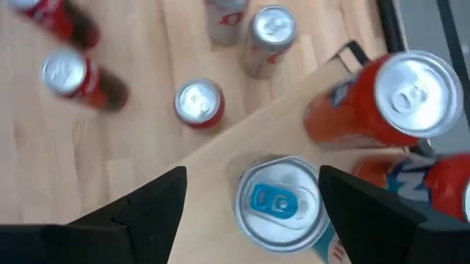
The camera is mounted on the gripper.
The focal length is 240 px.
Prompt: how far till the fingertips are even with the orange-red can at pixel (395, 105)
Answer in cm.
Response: 4.5 cm

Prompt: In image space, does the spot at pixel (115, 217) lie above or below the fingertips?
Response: Below

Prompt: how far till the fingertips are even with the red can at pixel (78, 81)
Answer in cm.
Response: 19.3 cm

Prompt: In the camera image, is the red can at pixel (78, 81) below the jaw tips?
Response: No

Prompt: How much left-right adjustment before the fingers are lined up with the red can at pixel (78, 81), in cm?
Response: Left 19.7 cm

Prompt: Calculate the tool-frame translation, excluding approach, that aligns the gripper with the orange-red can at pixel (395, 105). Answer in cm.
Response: Right 8.8 cm / up 2.1 cm

